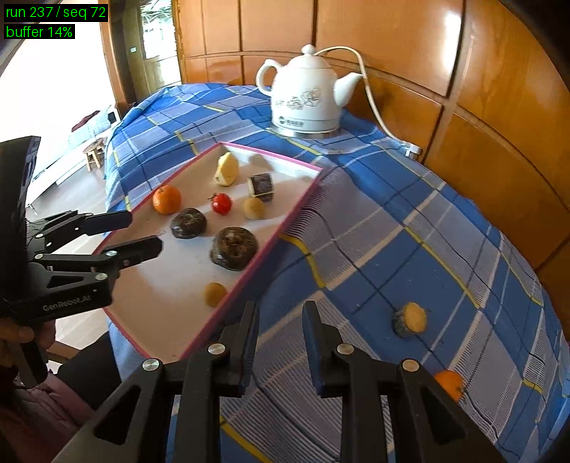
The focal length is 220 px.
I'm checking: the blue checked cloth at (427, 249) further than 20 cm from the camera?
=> Yes
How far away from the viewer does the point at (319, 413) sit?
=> 14.8 cm
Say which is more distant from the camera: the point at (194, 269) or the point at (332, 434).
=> The point at (194, 269)
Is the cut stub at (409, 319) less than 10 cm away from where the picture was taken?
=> No
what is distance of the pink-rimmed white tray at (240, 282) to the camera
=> 18.7 cm
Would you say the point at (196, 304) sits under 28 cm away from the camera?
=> Yes
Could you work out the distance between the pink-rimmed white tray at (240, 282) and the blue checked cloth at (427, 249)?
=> 24.4 cm
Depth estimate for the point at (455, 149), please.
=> 30.7 cm
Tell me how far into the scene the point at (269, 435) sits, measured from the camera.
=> 13.1 cm
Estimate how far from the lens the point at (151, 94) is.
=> 272.4 cm
